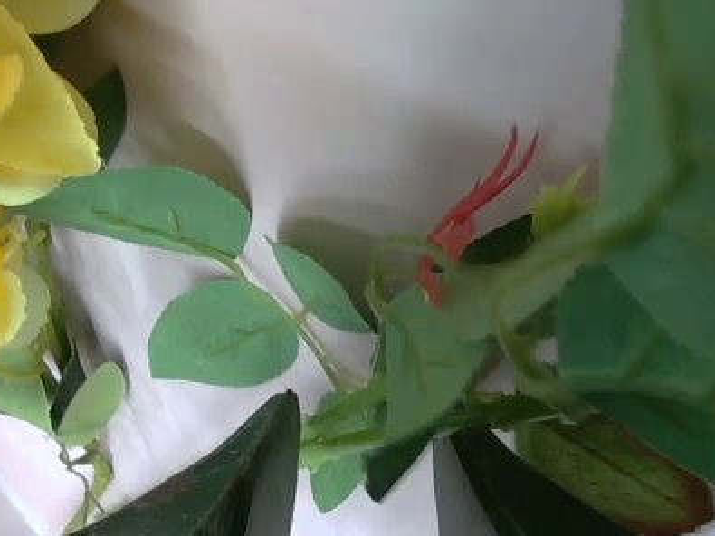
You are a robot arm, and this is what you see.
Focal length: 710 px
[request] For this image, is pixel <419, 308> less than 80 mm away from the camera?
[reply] no
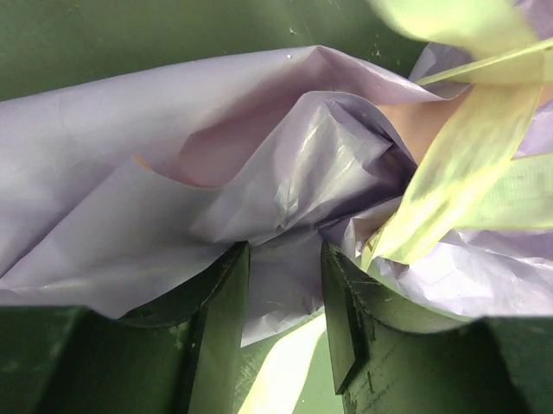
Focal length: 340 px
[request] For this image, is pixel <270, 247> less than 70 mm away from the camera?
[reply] no
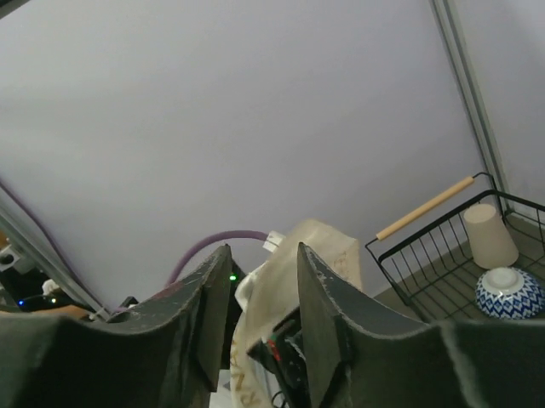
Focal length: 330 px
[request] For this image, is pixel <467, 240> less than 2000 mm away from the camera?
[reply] yes
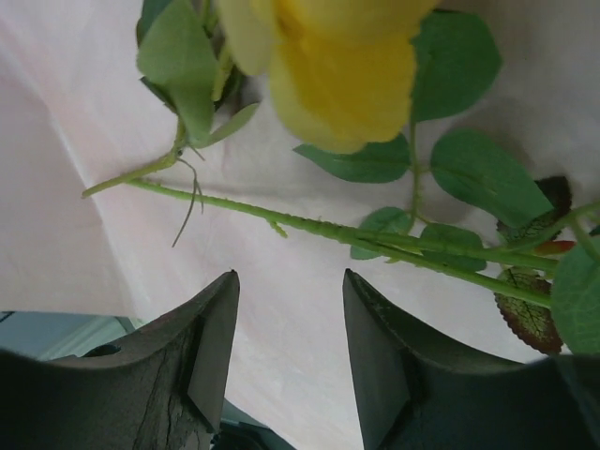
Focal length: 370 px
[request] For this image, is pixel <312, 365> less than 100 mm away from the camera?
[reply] no
